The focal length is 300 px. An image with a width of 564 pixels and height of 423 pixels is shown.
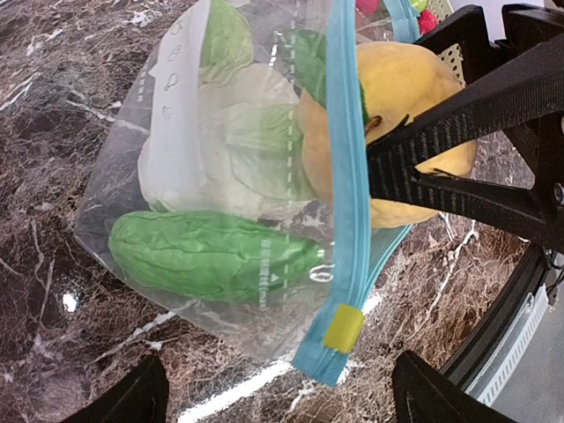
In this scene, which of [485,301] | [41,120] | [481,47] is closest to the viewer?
[481,47]

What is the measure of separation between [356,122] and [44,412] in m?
0.26

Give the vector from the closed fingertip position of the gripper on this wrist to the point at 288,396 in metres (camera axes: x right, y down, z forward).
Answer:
(0.008, 0.086, 0.110)

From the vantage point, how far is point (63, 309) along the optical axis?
0.17 m

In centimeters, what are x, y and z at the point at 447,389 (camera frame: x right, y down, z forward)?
(4.7, 4.7, 6.3)

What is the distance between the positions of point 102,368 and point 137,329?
4.0 centimetres

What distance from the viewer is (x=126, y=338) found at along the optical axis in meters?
0.18

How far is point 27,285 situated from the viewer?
0.525 feet

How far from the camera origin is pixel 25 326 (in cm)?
15.2

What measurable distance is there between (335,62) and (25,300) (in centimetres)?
23.4

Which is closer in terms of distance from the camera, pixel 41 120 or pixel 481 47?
pixel 481 47

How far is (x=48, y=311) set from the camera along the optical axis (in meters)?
0.16

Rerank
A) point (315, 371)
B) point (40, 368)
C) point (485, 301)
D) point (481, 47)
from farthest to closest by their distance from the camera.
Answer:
point (485, 301), point (40, 368), point (481, 47), point (315, 371)

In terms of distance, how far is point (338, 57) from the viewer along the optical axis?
75 millimetres

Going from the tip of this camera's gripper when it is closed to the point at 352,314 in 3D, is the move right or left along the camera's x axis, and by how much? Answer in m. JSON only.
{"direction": "right", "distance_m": 0.021}

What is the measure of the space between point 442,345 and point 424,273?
0.274 feet

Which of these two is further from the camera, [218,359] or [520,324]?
[520,324]

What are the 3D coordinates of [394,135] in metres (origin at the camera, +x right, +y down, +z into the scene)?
(0.034, -0.022, 0.080)

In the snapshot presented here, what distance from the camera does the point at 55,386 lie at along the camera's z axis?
0.15 meters

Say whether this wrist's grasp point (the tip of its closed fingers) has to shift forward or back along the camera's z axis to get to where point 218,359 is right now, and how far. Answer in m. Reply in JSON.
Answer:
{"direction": "forward", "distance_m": 0.102}

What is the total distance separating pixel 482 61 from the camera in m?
0.11

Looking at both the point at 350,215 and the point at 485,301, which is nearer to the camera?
the point at 350,215

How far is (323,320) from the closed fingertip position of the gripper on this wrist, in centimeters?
2.6

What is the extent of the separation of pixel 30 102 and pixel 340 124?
26.0 centimetres

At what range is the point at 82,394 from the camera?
15.5 cm

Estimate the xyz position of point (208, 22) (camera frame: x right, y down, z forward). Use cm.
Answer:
(-2.7, -7.9, 10.7)

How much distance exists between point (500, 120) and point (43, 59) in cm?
32.7
